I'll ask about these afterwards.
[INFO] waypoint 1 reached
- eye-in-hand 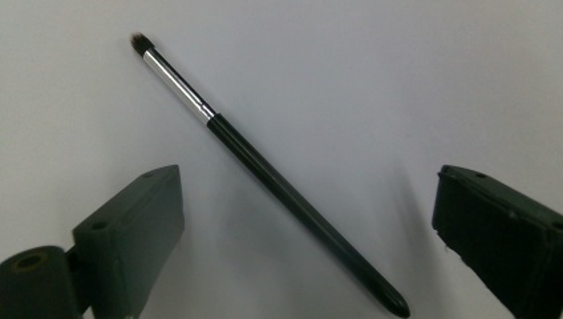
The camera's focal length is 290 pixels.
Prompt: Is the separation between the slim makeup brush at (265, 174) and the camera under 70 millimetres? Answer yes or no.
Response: no

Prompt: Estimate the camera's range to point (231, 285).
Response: about 109 millimetres

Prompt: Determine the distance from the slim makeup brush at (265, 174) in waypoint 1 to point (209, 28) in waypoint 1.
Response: about 70 millimetres

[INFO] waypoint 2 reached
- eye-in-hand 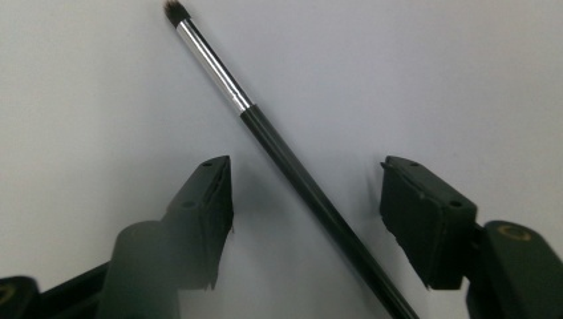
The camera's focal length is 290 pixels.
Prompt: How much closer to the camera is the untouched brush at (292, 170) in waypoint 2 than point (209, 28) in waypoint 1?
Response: 22 millimetres

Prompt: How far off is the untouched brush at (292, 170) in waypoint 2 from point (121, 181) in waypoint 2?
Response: about 64 millimetres

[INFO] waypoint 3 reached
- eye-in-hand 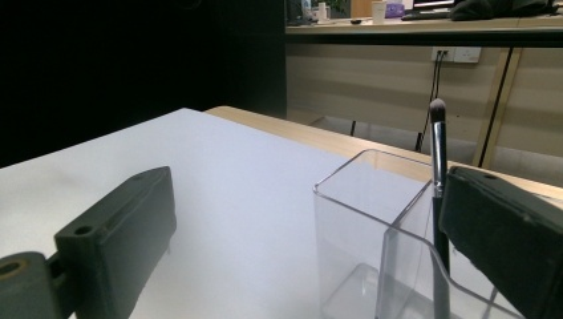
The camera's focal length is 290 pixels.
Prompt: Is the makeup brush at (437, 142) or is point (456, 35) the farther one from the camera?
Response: point (456, 35)

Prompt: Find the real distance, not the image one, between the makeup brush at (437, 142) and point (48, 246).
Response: about 347 millimetres

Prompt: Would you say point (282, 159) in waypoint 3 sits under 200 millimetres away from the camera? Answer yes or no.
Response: no

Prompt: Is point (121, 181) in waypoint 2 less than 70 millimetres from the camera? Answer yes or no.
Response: no

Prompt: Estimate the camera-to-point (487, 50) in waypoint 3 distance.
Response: about 1106 millimetres

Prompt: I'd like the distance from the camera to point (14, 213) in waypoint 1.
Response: about 115 millimetres

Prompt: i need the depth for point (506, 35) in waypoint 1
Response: about 123 millimetres

